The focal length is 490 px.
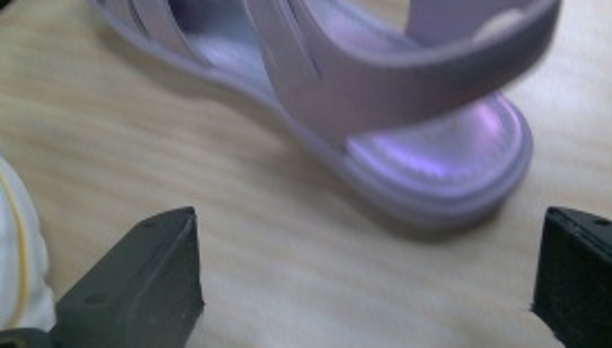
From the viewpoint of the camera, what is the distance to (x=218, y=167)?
15.0 centimetres

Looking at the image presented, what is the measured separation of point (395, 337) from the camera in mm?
117

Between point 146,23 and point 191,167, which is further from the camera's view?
point 146,23

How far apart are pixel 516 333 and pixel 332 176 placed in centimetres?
6.6

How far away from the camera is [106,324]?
64 mm

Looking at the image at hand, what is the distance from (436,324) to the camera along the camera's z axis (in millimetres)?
118

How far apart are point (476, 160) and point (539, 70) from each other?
0.057 m

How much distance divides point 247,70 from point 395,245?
7.6 cm

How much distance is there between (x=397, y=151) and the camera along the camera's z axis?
13.9cm

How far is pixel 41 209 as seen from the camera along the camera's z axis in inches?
5.61

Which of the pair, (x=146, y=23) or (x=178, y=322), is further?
(x=146, y=23)

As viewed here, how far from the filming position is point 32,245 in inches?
4.81

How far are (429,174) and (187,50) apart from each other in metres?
0.091

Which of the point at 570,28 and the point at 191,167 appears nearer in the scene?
the point at 191,167

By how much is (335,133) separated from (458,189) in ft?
0.123

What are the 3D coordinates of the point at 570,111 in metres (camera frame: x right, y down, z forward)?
(0.088, -0.021, 0.160)

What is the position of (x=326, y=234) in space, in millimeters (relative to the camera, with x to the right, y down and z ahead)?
(6, 17, 135)

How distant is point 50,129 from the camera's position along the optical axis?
161mm

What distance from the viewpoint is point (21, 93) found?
0.562ft

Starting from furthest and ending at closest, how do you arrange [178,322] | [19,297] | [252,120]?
[252,120] > [19,297] > [178,322]

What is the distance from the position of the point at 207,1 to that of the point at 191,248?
0.363 ft

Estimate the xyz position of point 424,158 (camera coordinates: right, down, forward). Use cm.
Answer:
(3.4, -0.4, 13.8)

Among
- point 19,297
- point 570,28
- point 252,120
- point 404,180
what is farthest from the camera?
point 570,28
